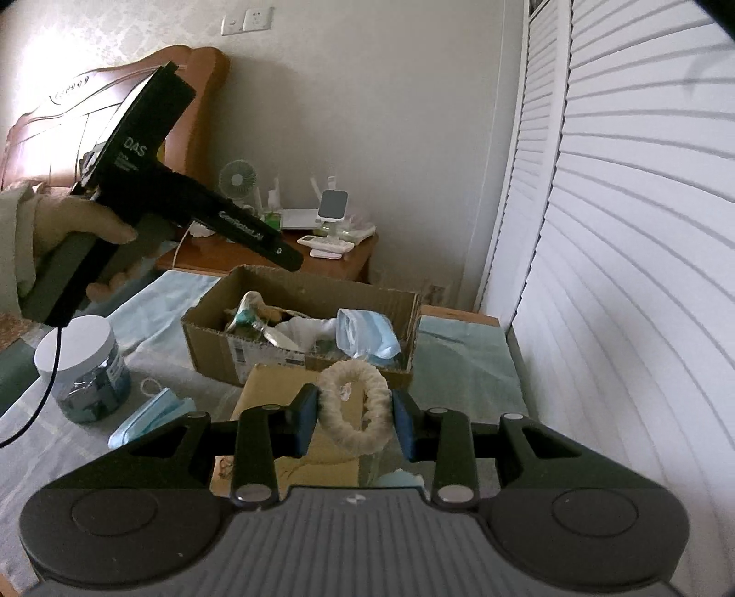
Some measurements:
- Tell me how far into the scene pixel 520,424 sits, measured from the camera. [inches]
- The distance between the lens and pixel 520,424 is 3.2 inches.
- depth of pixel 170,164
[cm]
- In camera coordinates, pixel 170,164 has a depth of 79.3 centimeters.
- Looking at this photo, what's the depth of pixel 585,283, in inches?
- In this image, the depth of pixel 585,283 is roughly 11.1 inches.
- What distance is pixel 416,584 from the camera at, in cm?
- Measured from the camera, pixel 416,584 is 3.7 centimeters away.
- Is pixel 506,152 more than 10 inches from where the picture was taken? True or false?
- true
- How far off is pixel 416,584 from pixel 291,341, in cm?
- The estimated distance from pixel 416,584 to pixel 291,341 is 31.9 centimeters.
